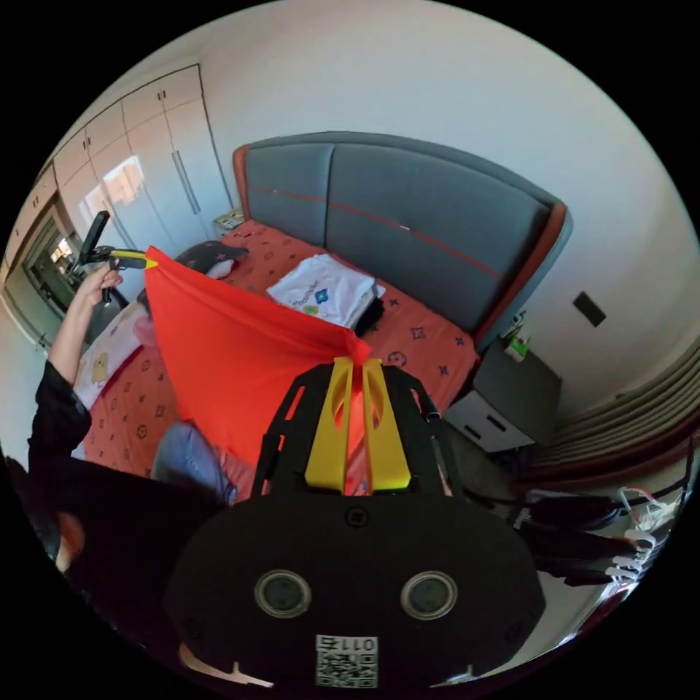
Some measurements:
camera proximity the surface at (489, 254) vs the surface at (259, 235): The surface at (489, 254).
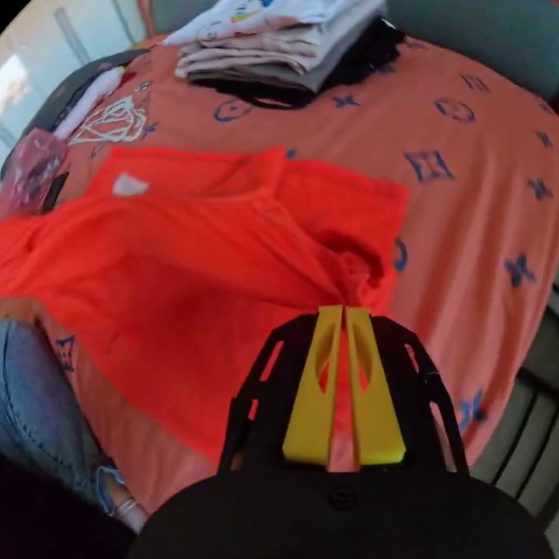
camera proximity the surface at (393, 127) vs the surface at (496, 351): The surface at (496, 351).
